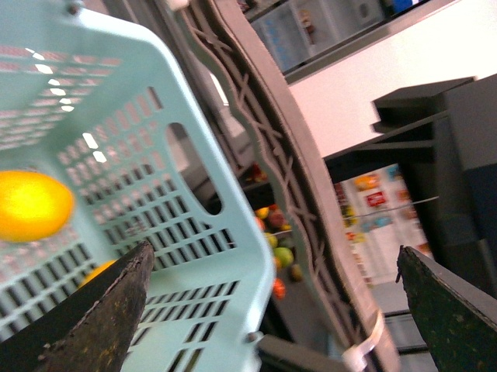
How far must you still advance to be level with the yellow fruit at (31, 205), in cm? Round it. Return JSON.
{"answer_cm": 16}

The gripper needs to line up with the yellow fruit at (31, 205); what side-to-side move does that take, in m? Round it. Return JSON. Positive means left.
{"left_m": 0.20}

